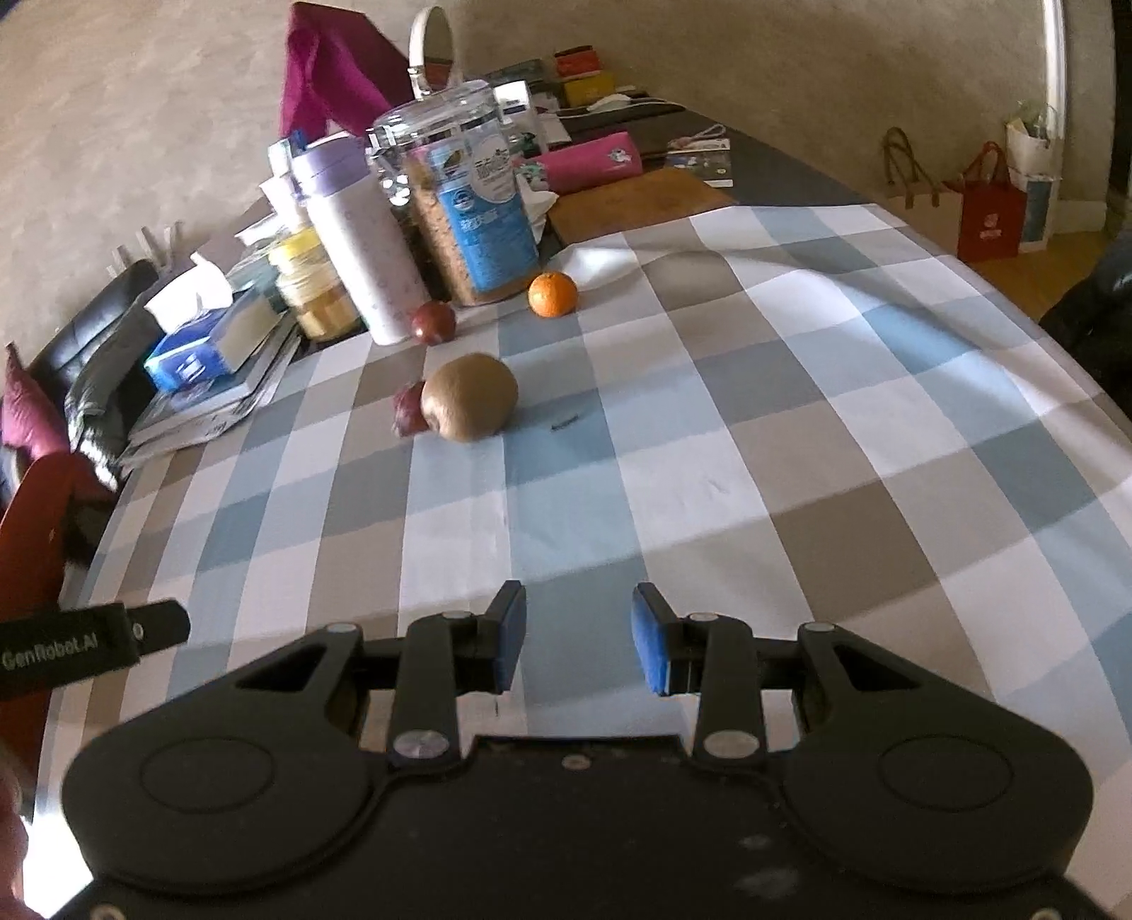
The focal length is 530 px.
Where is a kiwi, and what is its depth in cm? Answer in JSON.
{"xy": [469, 397], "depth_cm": 30.0}
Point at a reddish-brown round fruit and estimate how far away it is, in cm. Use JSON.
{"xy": [434, 320], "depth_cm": 40.4}
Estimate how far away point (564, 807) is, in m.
0.047
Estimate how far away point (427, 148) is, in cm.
33.7
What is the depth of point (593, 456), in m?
0.296
